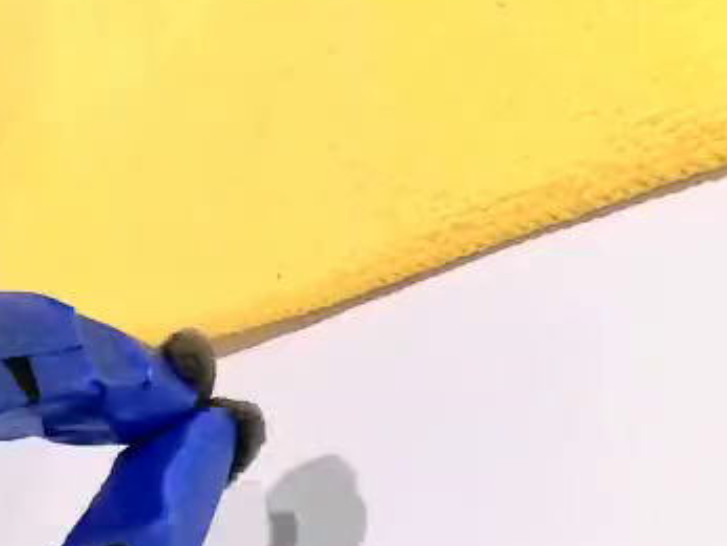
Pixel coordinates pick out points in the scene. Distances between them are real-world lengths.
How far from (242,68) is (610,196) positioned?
0.100 meters

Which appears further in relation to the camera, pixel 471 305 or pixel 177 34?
pixel 177 34

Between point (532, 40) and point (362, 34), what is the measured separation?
4.0 centimetres

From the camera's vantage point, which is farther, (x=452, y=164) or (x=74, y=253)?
(x=74, y=253)

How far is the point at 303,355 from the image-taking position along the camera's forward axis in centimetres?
17.0

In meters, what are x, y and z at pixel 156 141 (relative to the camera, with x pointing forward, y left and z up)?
(0.225, 0.049, 0.031)

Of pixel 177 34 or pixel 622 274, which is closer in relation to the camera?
pixel 622 274

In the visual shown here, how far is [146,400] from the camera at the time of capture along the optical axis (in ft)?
0.380

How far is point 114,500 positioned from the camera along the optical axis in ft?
0.358

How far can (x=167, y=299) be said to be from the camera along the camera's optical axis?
0.668 ft

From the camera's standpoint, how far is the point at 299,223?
180mm

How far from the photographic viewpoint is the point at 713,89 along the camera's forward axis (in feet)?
0.424

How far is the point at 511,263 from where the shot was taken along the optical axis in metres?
0.145

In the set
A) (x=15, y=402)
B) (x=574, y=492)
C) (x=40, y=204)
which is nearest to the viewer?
(x=15, y=402)

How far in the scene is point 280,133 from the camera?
7.60 inches

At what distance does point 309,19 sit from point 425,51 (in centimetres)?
3.6

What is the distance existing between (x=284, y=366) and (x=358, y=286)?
21 millimetres

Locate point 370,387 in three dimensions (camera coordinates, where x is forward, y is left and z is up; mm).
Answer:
(157, -1, -19)

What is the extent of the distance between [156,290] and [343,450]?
7.0 centimetres

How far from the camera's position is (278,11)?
20.4 cm

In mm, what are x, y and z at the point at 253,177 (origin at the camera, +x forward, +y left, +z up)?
(195, 23, 20)

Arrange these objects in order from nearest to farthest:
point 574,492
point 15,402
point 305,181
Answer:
point 15,402, point 574,492, point 305,181

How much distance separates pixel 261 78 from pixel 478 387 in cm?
9.2
